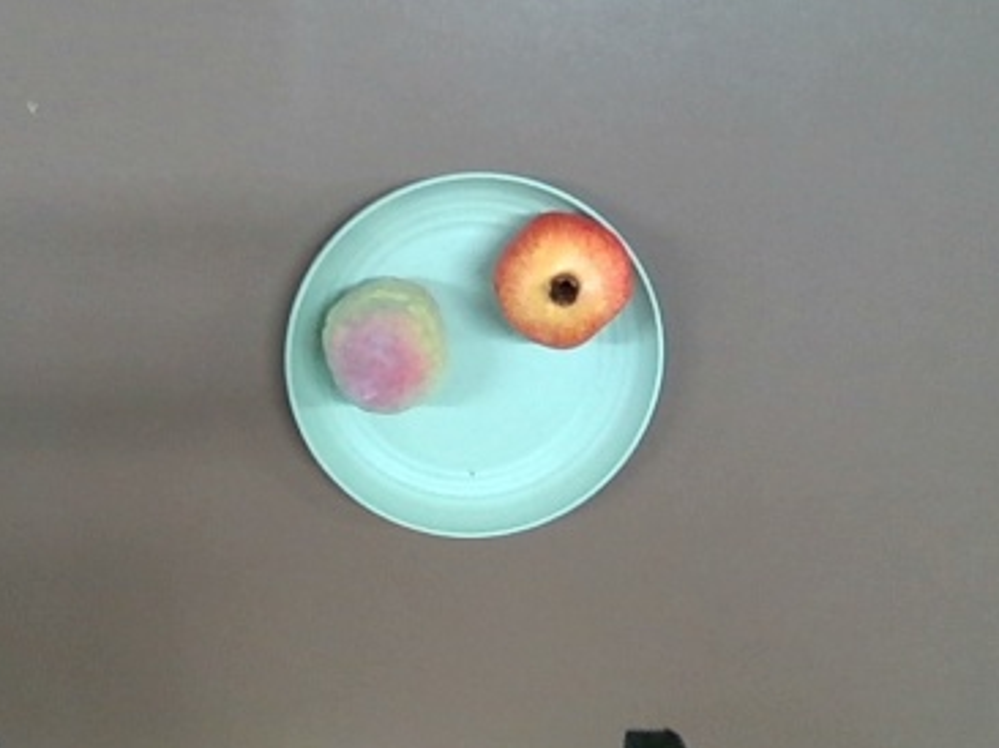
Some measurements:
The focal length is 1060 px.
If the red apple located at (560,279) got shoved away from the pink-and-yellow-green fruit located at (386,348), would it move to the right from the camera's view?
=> yes
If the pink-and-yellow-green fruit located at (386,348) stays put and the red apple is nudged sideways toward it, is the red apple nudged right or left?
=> left
